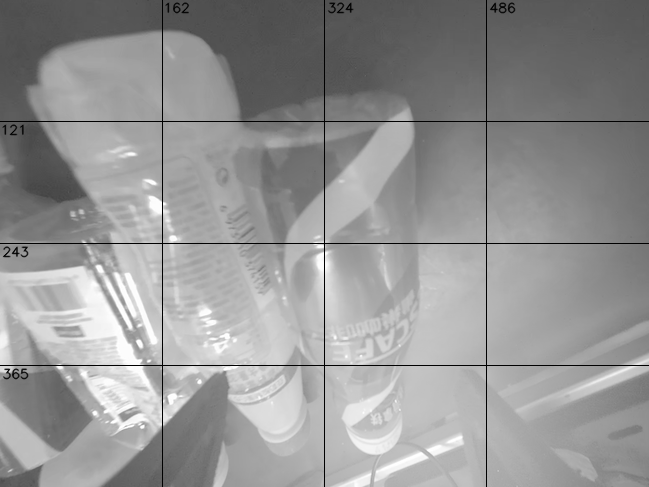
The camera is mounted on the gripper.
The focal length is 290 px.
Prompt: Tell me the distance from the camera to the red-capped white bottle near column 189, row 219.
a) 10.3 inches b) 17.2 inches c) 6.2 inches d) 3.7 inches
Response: d

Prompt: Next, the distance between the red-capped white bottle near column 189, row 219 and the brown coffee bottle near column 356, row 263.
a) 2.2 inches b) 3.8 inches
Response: a

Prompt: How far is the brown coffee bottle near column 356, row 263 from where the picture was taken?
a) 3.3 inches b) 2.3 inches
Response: a

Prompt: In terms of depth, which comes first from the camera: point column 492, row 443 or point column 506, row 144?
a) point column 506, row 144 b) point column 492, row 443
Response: b

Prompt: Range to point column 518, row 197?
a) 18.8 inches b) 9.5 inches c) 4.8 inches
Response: c

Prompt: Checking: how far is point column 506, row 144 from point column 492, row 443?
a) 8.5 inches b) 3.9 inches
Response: b

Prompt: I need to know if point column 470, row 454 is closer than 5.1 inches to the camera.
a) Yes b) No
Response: a

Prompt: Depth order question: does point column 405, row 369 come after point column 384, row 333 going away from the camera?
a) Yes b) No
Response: a

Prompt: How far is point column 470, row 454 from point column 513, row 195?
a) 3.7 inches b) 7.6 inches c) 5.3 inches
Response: a

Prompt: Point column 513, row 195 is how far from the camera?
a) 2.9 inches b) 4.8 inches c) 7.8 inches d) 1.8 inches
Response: b

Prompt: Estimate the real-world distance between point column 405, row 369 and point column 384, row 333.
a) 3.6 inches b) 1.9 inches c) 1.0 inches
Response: a

